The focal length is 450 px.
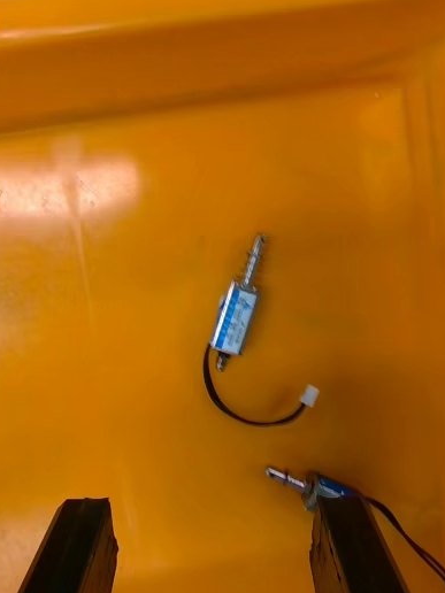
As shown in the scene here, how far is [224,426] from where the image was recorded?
21.1cm

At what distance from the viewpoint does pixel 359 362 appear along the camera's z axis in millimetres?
212

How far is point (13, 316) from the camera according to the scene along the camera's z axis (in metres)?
0.198

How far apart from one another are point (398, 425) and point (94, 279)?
15.8 centimetres

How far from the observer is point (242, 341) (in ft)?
0.625

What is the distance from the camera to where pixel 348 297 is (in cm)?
20.8

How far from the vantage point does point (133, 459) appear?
0.210 metres

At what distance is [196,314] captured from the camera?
0.204 meters

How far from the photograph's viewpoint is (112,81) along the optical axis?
16.5cm

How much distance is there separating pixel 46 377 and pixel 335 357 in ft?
0.435

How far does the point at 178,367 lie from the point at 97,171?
0.093 metres

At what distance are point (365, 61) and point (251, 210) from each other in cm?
7.5

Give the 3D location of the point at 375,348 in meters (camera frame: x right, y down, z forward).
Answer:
(0.072, 0.025, 0.212)

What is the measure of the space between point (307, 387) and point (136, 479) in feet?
0.300

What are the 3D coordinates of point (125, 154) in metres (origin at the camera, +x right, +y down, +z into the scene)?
(-0.042, -0.061, 0.194)

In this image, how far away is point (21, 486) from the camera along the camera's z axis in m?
0.208

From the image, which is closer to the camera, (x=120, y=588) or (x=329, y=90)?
(x=329, y=90)

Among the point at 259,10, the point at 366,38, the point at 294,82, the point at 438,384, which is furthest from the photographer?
the point at 438,384

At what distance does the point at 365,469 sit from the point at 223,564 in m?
0.084

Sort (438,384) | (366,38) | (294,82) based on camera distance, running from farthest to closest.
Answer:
(438,384) > (294,82) > (366,38)

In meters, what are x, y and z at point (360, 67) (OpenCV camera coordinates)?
(0.057, -0.094, 0.185)

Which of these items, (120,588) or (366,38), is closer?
(366,38)

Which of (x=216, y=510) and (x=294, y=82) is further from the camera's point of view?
(x=216, y=510)
